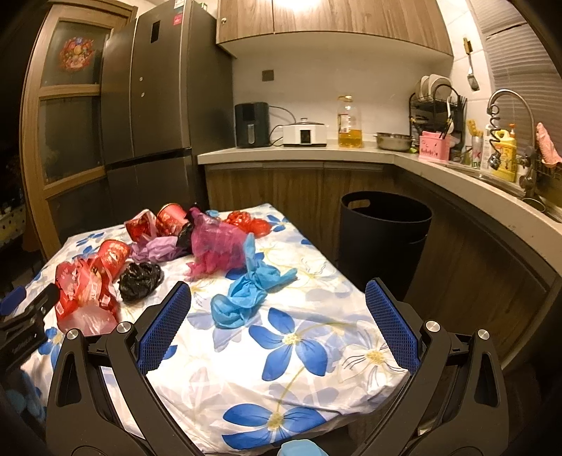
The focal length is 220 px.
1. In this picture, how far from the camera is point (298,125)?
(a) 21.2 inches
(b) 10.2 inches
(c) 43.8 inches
(c)
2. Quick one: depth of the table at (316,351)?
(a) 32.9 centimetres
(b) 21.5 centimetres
(b)
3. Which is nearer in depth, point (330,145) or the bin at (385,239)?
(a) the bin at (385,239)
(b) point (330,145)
(a)
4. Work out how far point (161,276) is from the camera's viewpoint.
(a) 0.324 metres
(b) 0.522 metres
(a)
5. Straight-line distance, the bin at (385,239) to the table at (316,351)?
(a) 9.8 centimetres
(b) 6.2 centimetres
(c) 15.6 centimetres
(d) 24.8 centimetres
(d)
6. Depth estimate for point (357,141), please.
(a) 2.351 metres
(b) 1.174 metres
(b)
